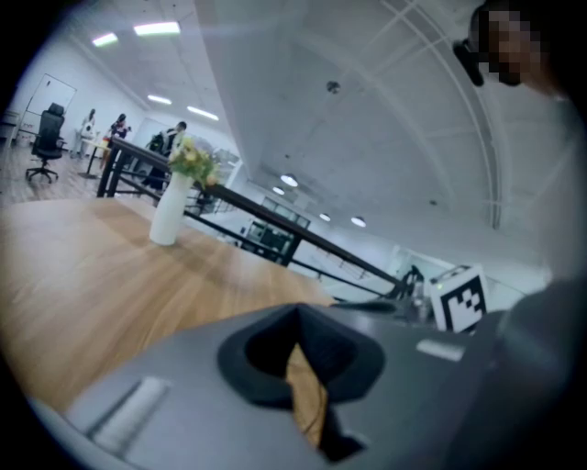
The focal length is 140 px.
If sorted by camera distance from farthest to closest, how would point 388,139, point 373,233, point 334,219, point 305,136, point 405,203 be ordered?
point 334,219 > point 373,233 > point 405,203 > point 305,136 > point 388,139

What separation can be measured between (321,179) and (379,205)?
94.62 inches

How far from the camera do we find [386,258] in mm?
5186

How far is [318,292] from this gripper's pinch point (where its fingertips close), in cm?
60.9

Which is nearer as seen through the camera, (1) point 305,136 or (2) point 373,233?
(1) point 305,136

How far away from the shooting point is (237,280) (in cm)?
41.9

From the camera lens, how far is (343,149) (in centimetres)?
314.4

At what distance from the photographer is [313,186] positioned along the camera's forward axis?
18.384 ft

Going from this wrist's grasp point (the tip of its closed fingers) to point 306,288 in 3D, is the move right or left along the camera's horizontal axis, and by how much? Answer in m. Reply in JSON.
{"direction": "right", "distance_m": 0.050}

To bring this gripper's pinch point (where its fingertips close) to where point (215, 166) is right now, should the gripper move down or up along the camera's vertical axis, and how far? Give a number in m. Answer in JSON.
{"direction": "up", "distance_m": 0.273}

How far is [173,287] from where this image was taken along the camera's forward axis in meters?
0.241

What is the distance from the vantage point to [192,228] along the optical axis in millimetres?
595

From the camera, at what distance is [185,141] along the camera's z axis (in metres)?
0.278

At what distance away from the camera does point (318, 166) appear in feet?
14.042

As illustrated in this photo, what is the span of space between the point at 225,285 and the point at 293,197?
657.3 centimetres

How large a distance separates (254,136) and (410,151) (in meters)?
3.606

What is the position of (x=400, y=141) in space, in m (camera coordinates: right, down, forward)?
(2.187, -1.926, 2.116)

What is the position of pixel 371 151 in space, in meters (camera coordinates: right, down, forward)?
(1.848, -2.009, 2.801)

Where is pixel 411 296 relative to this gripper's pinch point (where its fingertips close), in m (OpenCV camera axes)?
(0.141, 0.026, 0.026)

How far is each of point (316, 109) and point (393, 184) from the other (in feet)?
9.455

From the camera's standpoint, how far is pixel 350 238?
6562 millimetres

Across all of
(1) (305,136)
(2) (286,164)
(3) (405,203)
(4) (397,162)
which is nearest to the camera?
(4) (397,162)

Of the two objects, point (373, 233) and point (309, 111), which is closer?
point (309, 111)

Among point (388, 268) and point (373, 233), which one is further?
point (373, 233)

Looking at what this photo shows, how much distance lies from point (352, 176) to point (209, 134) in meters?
5.013

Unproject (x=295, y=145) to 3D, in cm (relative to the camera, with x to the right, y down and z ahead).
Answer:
(3.4, -263.5, 365.7)

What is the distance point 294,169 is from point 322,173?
3.665ft
